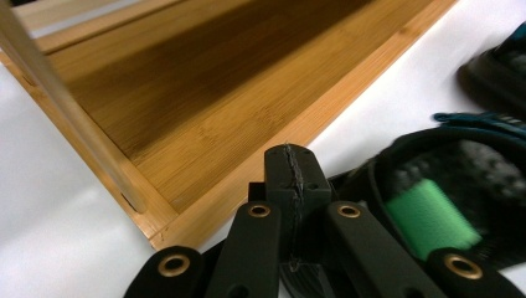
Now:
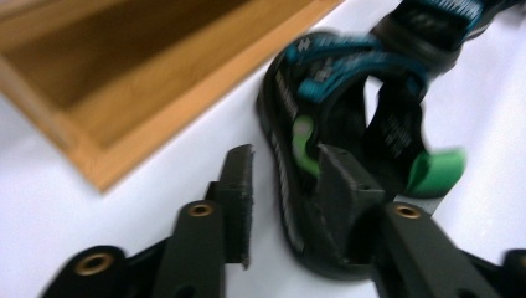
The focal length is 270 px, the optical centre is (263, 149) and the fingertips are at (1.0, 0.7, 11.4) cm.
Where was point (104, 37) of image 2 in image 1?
[170, 71]
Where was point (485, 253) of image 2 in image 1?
out of view
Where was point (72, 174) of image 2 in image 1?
[140, 244]
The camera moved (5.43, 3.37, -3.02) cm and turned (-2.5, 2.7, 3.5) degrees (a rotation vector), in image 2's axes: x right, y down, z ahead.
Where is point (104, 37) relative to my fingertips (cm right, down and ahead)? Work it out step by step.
In image 1: (170, 71)
Lens distortion: small
Corrected for the turn = (170, 71) rotated by (2.5, -2.7, -3.5) degrees = (149, 63)
Disparity in x = 149 − 104 = 45 px
Pixels from centre = 149 − 263 = -114 px
Depth = (focal length × move right − pixels from centre × move ahead) / disparity = (270 × 5.43 − (-114) × (-3.02)) / 45 = (1466.1 − 344.28) / 45 = 1121.82 / 45 = 24.9 cm
Right of the camera = (x − centre x) × depth / focal length = (104 − 263) × 24.9 / 270 = -14.7 cm
Down from the camera = (y − centre y) × depth / focal length = (37 − 149) × 24.9 / 270 = -10.3 cm
Offset = (right, down, depth) − fingertips = (-14.7, -10.3, 24.9) − (1.0, 0.7, 11.4) = (-15.7, -11.0, 13.5) cm
If I closed now, would that point be between the fingertips? no
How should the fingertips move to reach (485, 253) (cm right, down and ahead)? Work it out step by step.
In image 1: out of view, so can't triangulate
Estimated depth ≈ 18.1 cm
Right of the camera ≈ 15.1 cm
Down from the camera ≈ 7.1 cm
Offset = (right, down, depth) − fingertips = (15.1, 7.1, 18.1) − (1.0, 0.7, 11.4) = (14.1, 6.4, 6.7) cm
If I closed now, would that point be between the fingertips? no
